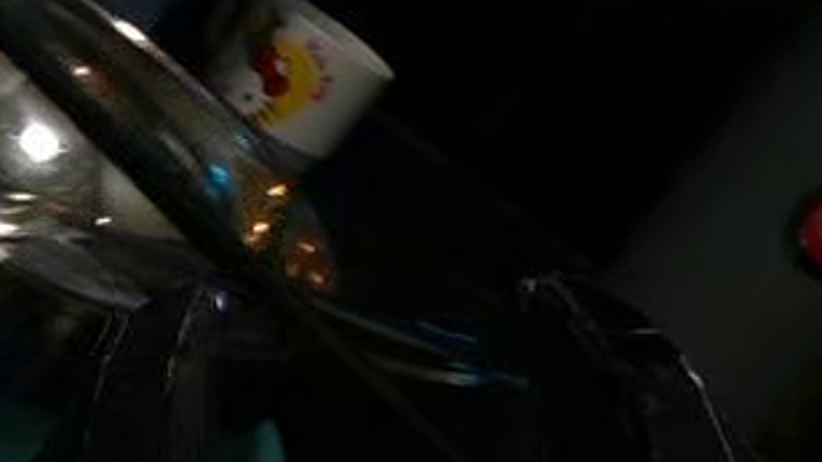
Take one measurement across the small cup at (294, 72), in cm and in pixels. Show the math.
Real size: about 8.2 cm
Endpoints: (234, 22), (353, 121)
Size in pixels = sqrt((353 - 234)^2 + (121 - 22)^2) = 155 px
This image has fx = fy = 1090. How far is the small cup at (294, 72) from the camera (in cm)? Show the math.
Distance from the camera = focal length * real size / size in pixels = 1090 * 8.2 / 155 = 57.7 cm
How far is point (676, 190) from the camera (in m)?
0.58
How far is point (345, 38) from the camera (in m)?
0.62
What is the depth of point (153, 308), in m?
0.10
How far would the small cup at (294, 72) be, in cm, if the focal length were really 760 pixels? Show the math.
Distance from the camera = focal length * real size / size in pixels = 760 * 8.2 / 155 = 40.2 cm
